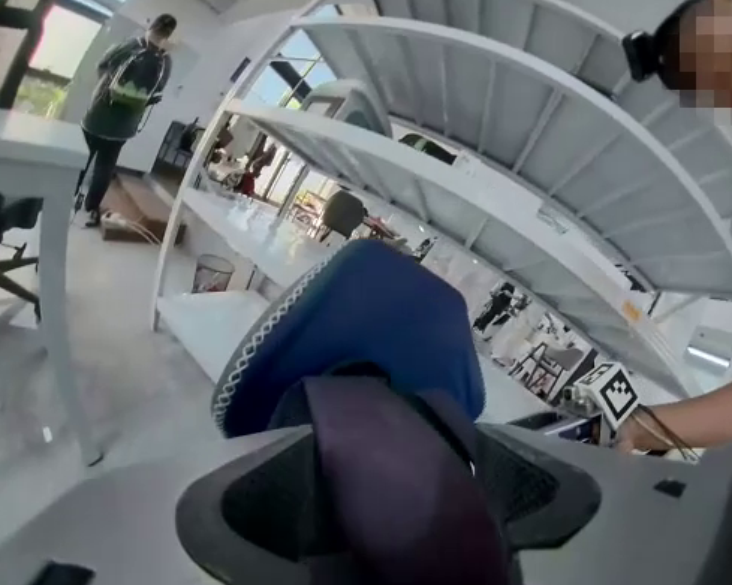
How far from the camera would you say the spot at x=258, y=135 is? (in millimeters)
3719 mm
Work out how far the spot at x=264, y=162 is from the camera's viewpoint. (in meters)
4.138 m
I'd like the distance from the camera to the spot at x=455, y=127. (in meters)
0.863 m
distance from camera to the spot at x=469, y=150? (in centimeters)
93.1 cm
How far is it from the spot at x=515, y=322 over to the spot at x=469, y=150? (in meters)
3.170 m
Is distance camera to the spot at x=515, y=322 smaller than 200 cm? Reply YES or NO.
NO
